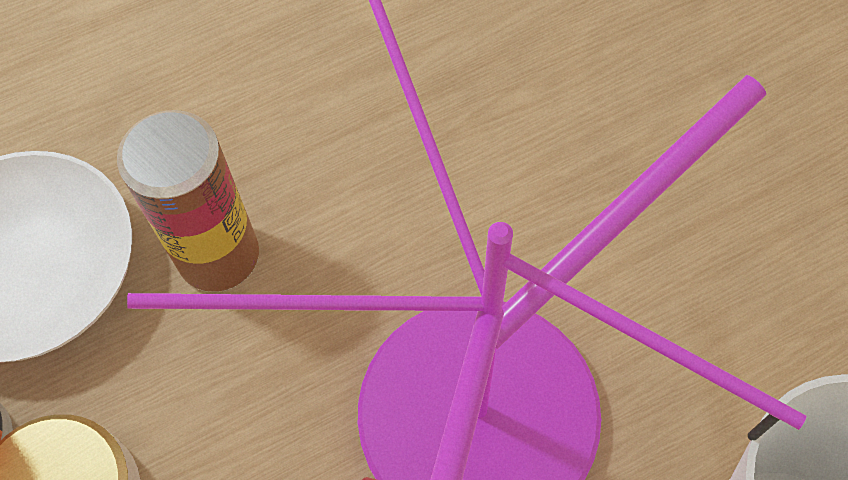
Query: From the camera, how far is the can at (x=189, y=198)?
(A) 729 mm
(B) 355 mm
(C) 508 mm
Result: (C) 508 mm
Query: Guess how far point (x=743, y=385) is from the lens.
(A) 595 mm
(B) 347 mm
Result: (B) 347 mm
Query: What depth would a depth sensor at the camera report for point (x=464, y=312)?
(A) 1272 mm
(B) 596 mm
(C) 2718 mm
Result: (B) 596 mm
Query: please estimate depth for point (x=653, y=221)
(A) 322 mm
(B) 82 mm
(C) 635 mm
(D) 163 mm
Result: (C) 635 mm
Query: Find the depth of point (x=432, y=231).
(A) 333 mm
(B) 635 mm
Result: (B) 635 mm
